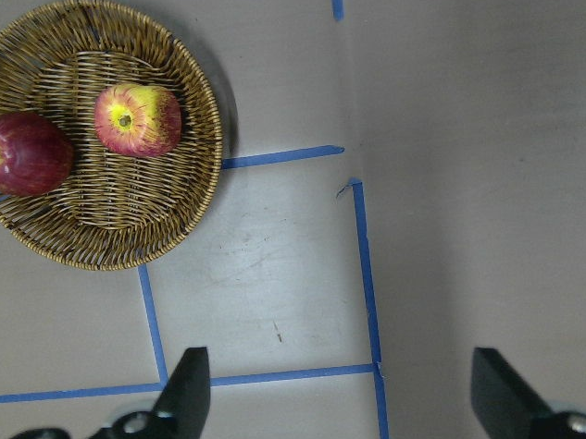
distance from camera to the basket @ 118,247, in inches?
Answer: 17.3 inches.
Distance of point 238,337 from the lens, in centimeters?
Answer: 47.4 centimeters.
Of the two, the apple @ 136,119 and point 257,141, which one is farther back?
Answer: Point 257,141.
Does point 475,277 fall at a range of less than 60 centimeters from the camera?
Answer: Yes.
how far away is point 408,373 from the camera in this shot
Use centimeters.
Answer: 46.7 centimeters.
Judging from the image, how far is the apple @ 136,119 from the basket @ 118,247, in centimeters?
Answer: 14.3 centimeters.
